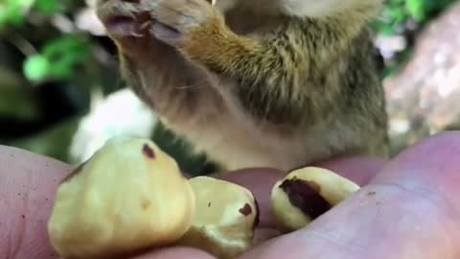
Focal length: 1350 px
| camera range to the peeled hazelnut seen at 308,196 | 23.3cm. |
